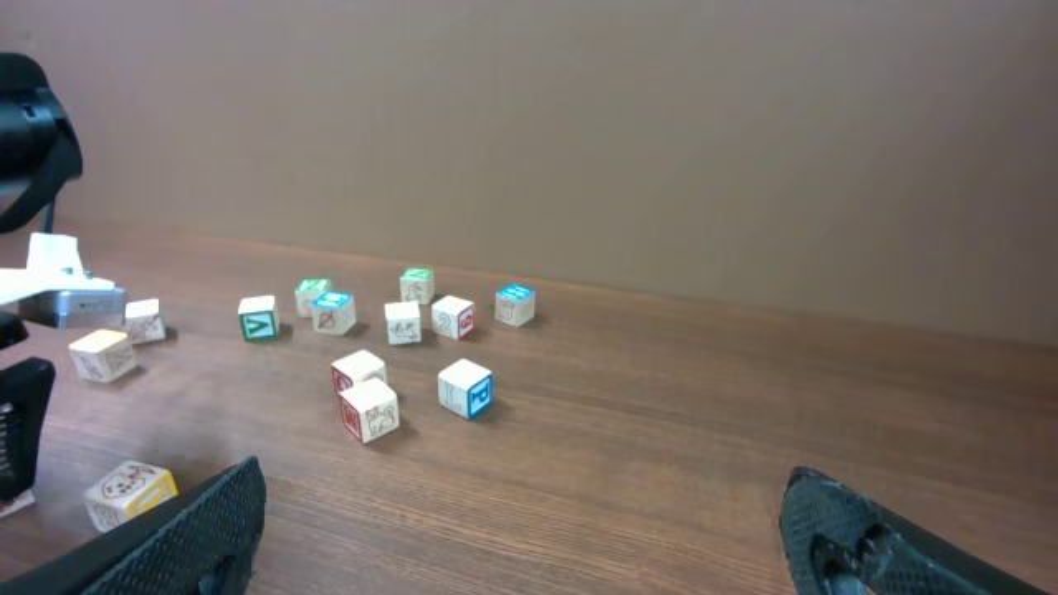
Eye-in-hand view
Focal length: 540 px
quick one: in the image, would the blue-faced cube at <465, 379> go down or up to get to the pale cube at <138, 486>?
down

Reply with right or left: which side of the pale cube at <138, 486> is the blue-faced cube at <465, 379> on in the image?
right

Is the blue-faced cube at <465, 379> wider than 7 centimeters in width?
no

